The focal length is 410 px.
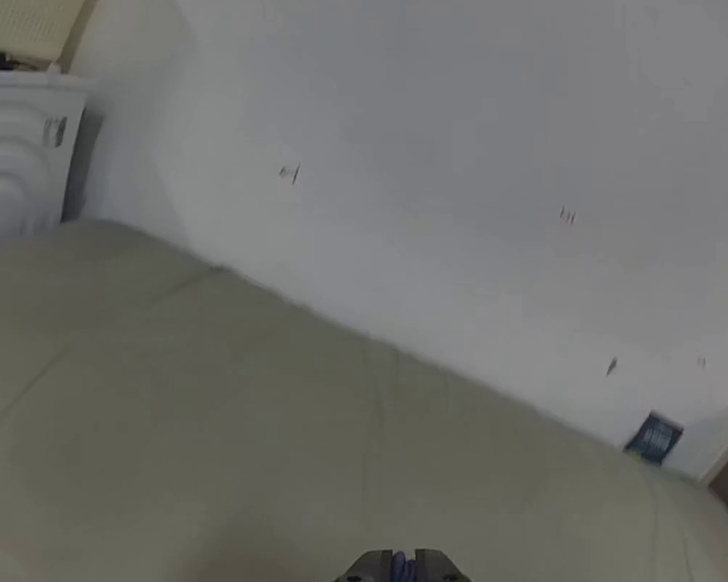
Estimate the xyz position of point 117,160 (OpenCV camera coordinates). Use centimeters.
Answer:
(-71.9, -41.4, 105.9)

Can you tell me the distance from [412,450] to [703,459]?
1.19 metres

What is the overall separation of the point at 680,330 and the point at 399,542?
109.1cm

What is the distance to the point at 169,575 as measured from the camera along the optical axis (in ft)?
0.85

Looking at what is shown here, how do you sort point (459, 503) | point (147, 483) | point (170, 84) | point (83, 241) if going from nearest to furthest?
1. point (147, 483)
2. point (459, 503)
3. point (83, 241)
4. point (170, 84)

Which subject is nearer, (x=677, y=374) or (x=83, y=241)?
(x=83, y=241)

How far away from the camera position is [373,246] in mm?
1041

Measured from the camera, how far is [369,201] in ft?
3.32

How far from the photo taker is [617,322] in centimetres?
100.2

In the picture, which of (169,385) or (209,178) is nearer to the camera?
(169,385)

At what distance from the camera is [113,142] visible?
1.04 m

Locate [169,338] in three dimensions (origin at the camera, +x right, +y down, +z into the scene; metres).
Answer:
(-0.291, 0.060, 0.573)

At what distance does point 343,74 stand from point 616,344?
1022 mm

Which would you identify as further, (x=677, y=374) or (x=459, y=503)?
(x=677, y=374)

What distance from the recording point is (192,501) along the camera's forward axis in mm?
341

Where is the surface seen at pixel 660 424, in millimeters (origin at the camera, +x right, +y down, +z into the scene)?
(964, 394, 1050)

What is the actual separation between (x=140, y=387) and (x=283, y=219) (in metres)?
0.67

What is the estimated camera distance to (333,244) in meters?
1.05

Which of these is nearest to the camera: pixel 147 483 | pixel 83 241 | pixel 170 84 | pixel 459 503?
pixel 147 483

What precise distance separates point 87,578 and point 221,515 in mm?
144

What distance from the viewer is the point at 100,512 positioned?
11.24 inches

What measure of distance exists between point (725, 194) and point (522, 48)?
0.69m

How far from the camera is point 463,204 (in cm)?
98.1
